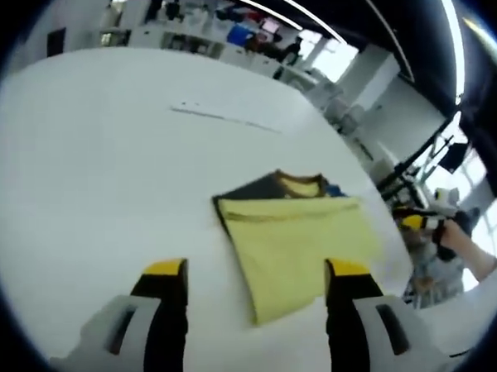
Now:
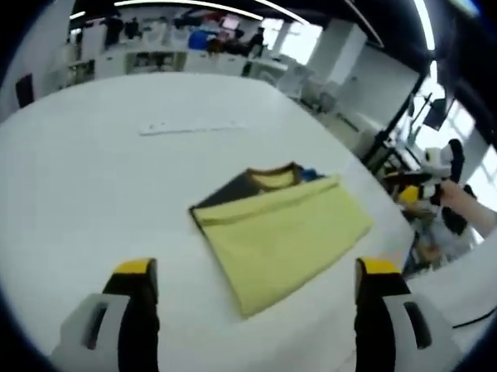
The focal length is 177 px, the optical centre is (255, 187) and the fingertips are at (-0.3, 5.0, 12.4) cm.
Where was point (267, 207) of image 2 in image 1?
[290, 213]
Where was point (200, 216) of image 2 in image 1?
[225, 208]
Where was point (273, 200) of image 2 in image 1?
[297, 208]
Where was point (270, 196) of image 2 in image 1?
[295, 203]
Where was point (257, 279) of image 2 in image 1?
[275, 285]
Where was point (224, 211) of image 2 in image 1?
[250, 208]
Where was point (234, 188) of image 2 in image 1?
[262, 186]
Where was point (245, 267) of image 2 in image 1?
[264, 271]
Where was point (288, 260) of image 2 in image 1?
[305, 272]
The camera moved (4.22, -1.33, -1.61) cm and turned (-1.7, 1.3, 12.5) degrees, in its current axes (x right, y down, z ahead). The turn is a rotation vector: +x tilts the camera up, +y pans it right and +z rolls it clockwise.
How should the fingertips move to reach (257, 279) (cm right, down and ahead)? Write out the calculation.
In image 1: (275, 285)
Lens distortion: too large to triangulate
Depth ≈ 21.9 cm
Right of the camera ≈ 0.3 cm
Down from the camera ≈ 12.6 cm
Offset = (right, down, depth) - fingertips = (0.3, 12.6, 21.9) - (-0.3, 5.0, 12.4) = (0.6, 7.6, 9.5) cm
Is that point where the fingertips would close? no
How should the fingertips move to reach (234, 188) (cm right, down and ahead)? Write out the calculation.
In image 1: (262, 186)
Lens distortion: small
Corrected for the turn = (262, 186) rotated by (1.7, -1.3, -12.5) degrees = (257, 180)
Parallax in x = 257 - 234 = 23 px
Pixels from centre = 257 - 255 = 2 px
Depth = (focal length × move right - pixels from centre × move ahead) / parallax = (177 × 4.22 - 2 × (-1.61)) / 23 = (746.94 - (-3.22)) / 23 = 750.16 / 23 = 32.6 cm
Right of the camera = (x - centre x) × depth / focal length = (234 - 255) × 32.6 / 177 = -3.9 cm
Down from the camera = (y - centre y) × depth / focal length = (188 - 187) × 32.6 / 177 = 0.2 cm
Offset = (right, down, depth) - fingertips = (-3.9, 0.2, 32.6) - (-0.3, 5.0, 12.4) = (-3.6, -4.8, 20.2) cm
Is that point where the fingertips would close? no
